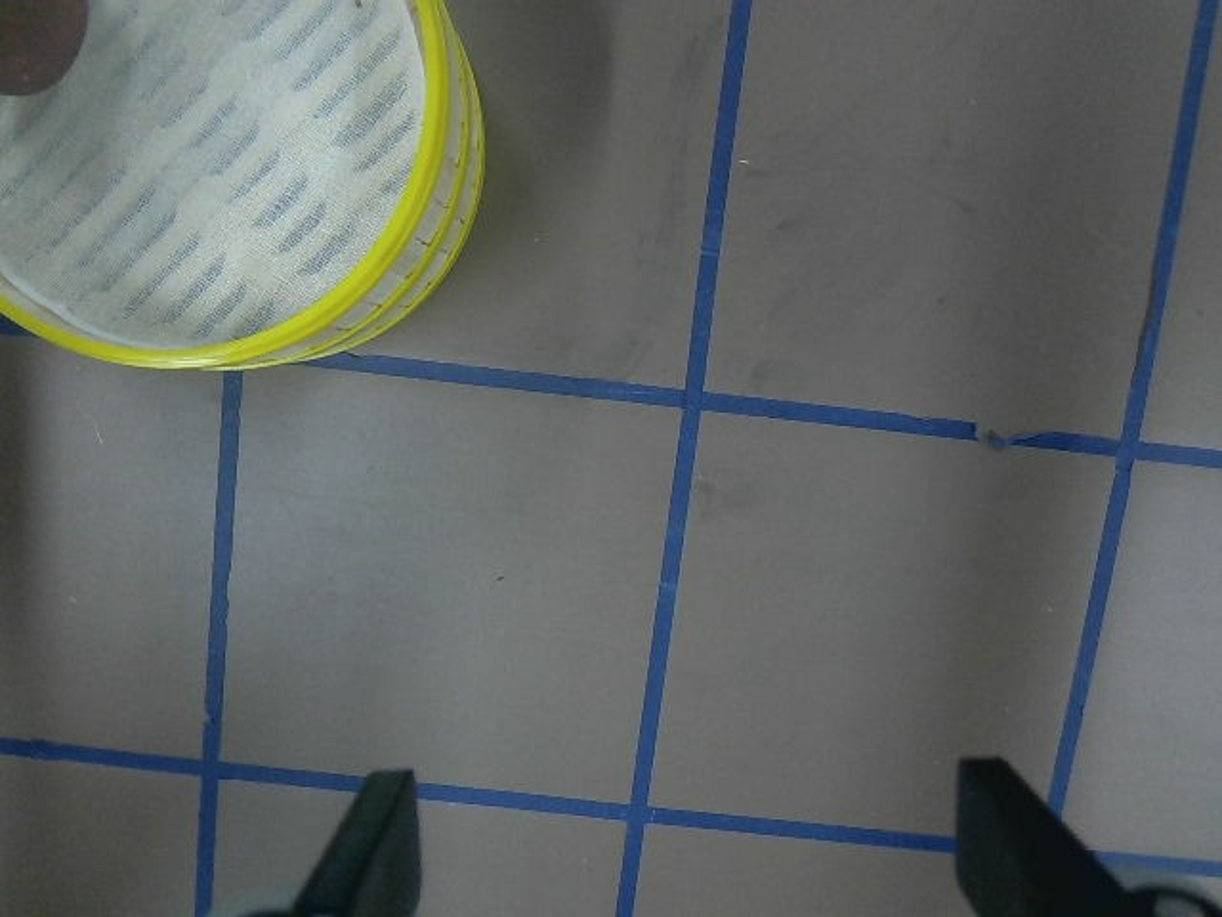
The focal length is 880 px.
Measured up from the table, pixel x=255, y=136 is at 3 inches.
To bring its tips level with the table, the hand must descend 13 inches.
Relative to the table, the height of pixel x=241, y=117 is 3 inches.
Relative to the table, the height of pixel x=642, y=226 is 0 inches.
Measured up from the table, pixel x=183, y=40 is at 3 inches.
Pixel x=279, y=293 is 4 inches above the table.
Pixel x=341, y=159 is 3 inches above the table.
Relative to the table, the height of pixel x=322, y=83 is 3 inches.
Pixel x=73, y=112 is 3 inches above the table.
